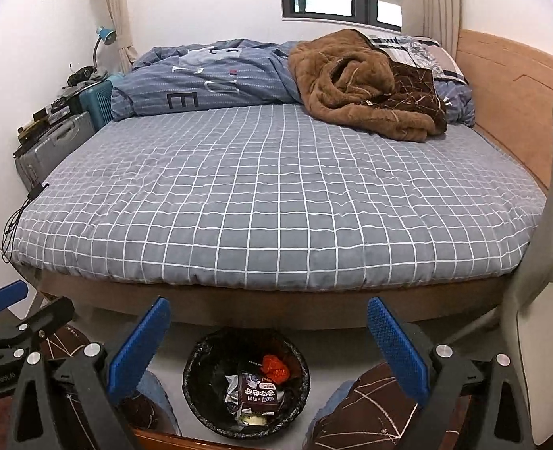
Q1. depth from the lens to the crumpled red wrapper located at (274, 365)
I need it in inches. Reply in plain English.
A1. About 21.9 inches.

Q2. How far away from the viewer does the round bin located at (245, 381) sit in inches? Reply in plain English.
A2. The depth is 21.0 inches.

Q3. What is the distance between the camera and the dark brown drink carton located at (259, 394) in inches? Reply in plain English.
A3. 19.7 inches, roughly.

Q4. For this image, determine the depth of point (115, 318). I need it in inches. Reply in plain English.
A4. Estimated at 32.4 inches.

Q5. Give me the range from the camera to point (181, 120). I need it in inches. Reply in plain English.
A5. The depth is 36.6 inches.

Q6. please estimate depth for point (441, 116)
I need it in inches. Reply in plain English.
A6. Approximately 27.8 inches.

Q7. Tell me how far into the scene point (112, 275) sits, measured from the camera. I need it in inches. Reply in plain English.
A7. That's 15.9 inches.

